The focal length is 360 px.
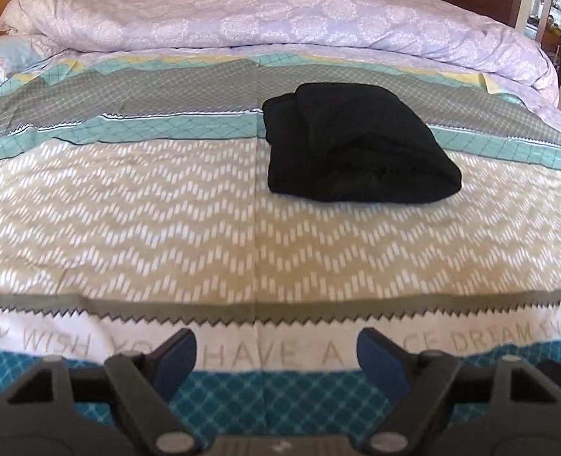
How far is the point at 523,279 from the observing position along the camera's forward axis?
30.3 centimetres

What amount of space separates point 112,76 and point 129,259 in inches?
20.35

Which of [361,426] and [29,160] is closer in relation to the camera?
[361,426]

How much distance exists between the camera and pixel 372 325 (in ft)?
0.85

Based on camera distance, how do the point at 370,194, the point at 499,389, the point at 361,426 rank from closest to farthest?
the point at 499,389, the point at 361,426, the point at 370,194

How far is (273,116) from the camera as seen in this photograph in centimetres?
44.7

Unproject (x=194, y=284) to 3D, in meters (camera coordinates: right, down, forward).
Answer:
(-0.069, 0.045, 0.280)

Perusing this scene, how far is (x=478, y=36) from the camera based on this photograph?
0.87 m

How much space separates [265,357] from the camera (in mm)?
233

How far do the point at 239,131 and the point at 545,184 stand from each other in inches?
19.10

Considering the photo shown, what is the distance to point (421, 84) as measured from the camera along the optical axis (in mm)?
686

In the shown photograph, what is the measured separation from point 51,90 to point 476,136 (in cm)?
81.0

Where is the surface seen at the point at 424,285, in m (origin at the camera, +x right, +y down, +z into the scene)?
(0.125, 0.049, 0.291)

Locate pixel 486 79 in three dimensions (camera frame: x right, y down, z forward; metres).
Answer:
(0.522, -0.387, 0.750)

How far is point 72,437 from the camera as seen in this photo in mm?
53

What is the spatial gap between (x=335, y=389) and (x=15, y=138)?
59.4cm

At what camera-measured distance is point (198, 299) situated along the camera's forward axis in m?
0.27

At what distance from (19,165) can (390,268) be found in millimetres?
486

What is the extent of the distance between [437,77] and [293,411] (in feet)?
2.72

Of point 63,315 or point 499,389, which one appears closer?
point 499,389

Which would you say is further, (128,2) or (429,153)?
(128,2)

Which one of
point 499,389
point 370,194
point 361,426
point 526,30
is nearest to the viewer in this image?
point 499,389

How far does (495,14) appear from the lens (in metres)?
1.91
